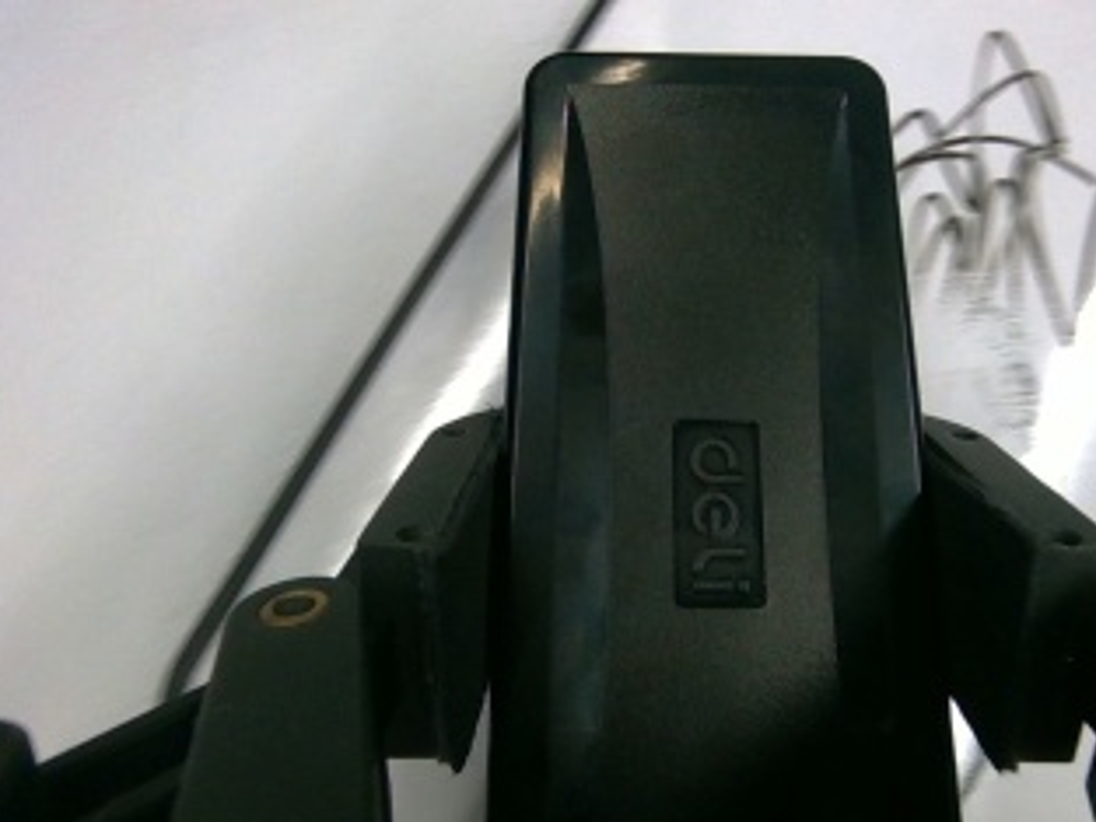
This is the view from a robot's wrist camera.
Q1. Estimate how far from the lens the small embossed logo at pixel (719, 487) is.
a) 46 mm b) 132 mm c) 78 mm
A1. c)

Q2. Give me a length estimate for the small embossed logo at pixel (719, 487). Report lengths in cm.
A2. 1.9 cm

